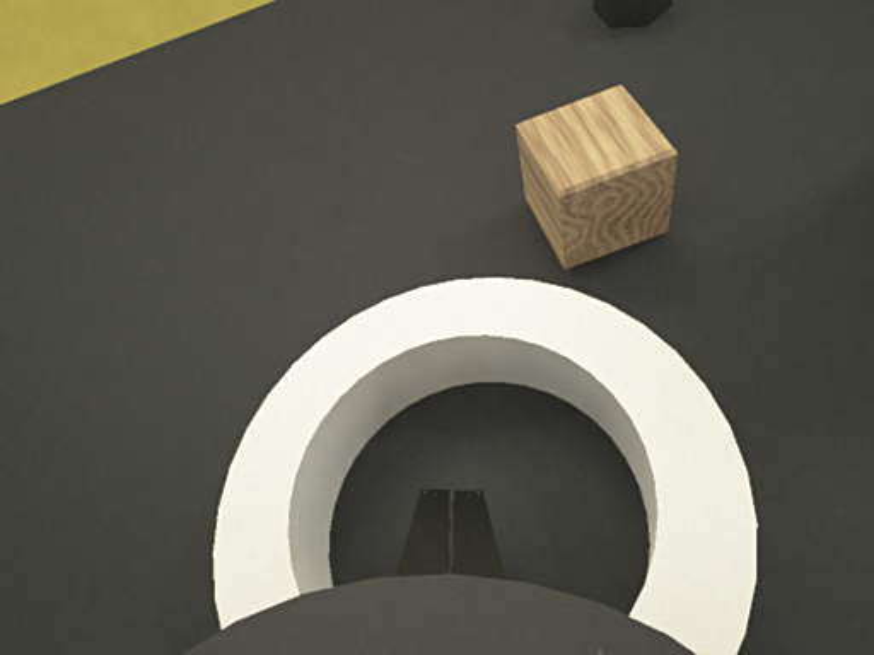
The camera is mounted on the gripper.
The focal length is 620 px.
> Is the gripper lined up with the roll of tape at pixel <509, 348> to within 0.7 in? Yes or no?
no
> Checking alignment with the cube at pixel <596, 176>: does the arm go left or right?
Right, that's it.
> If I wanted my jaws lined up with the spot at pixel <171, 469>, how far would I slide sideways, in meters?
0.079 m left, approximately.
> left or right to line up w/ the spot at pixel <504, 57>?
Right, that's it.
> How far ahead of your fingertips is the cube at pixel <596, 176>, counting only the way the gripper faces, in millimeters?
32 mm in the pointing direction.
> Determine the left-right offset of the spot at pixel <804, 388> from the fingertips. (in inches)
Estimate: 3.3 in right.
